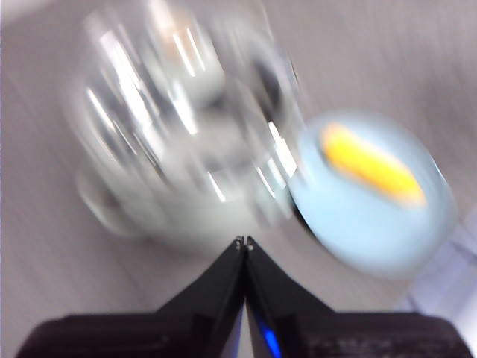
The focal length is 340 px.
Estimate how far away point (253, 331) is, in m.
0.103
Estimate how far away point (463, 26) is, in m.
0.629
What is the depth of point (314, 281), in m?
0.407
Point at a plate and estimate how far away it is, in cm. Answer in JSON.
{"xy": [358, 224], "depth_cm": 43.5}
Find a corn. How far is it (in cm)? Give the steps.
Position in the image: (372, 166)
Endpoints: (322, 137), (424, 200)
Span in pixels = sqrt((424 - 322)**2 + (200 - 137)**2) = 120 px
Real span ~ 16.0 cm
Distance = focal length * real span / span in pixels = 340 * 16.0 / 120 = 45.3 cm
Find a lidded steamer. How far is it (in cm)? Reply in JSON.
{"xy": [179, 142], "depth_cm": 47.7}
